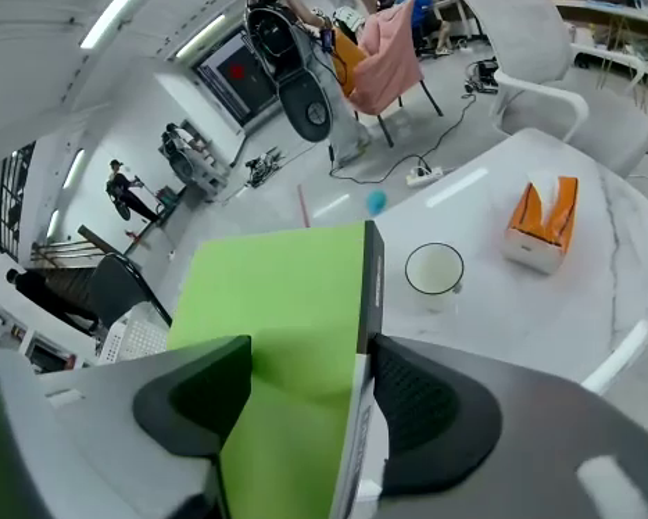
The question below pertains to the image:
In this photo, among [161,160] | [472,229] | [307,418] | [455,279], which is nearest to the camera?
[307,418]

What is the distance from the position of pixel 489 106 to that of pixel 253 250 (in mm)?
1854

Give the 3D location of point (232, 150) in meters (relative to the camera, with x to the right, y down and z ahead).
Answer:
(-1.962, -2.312, 3.873)

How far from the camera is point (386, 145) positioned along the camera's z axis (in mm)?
1403

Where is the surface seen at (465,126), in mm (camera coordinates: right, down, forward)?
(940, -831, 1067)

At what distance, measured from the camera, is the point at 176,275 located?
7.126ft

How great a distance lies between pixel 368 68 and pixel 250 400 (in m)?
1.523

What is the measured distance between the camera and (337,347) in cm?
9.3

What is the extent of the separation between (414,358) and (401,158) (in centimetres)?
142.4

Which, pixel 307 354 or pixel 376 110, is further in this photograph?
pixel 376 110

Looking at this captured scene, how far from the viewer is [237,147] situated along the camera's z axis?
4.216 m

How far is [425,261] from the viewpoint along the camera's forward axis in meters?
0.277

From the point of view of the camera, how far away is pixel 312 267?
10.7cm

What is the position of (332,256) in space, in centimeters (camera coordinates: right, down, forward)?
(0.4, -0.2, 10.5)

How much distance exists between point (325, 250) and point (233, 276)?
0.193 ft

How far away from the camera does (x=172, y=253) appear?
106.27 inches

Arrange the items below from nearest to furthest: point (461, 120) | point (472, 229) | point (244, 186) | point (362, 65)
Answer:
1. point (472, 229)
2. point (362, 65)
3. point (461, 120)
4. point (244, 186)

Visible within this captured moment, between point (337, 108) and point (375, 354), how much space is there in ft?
5.030

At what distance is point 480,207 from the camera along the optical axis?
356 mm

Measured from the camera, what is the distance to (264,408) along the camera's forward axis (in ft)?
0.303

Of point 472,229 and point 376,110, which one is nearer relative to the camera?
point 472,229

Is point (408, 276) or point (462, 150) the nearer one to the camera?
point (408, 276)

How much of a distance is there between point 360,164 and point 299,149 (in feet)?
3.891
